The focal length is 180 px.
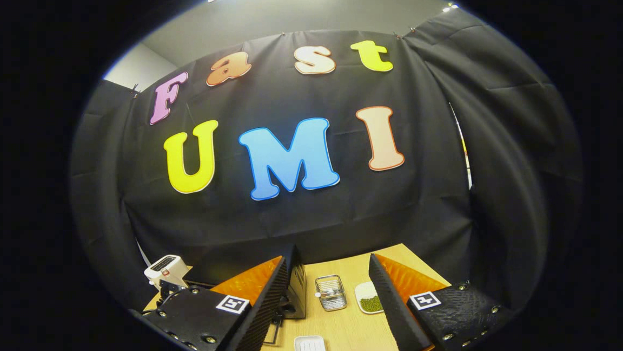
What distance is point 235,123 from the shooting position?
614 millimetres

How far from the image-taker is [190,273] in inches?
13.25

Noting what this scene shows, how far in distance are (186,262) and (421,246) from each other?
3.659 feet

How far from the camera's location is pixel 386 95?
655 mm

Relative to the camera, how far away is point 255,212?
618 millimetres

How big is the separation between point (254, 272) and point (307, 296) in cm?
46.7

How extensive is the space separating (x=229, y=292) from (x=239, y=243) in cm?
62.6

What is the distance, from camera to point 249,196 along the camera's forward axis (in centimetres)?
61.8

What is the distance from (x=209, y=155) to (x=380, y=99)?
75.8 centimetres

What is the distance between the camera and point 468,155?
553 mm

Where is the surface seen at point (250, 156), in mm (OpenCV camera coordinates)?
(-229, -81, 617)

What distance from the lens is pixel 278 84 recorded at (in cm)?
63.0

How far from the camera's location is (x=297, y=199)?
629 millimetres

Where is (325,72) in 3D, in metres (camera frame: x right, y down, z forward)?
(0.051, -0.524, 0.647)
